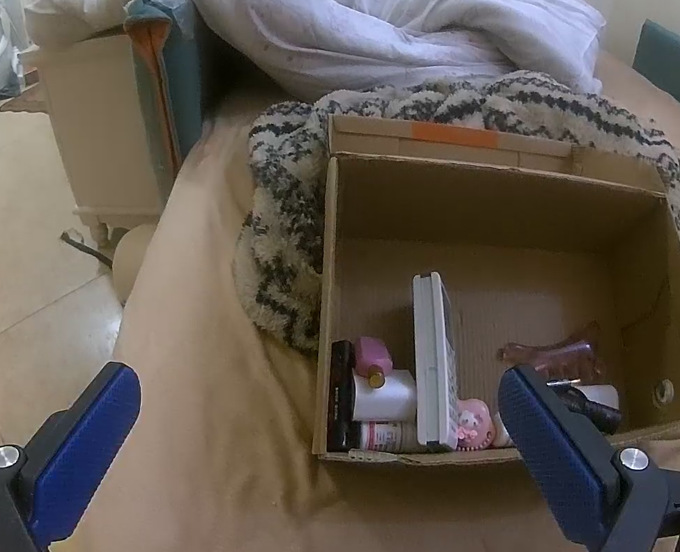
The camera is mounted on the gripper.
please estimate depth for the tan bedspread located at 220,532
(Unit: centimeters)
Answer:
about 23.3 centimeters
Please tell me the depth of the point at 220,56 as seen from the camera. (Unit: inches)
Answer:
about 23.9 inches
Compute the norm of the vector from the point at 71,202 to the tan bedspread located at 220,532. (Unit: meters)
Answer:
about 1.306 meters
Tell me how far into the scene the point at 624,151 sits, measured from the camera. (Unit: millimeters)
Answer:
about 477 millimeters
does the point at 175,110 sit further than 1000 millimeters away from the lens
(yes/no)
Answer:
no
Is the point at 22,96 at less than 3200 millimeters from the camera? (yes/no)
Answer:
yes
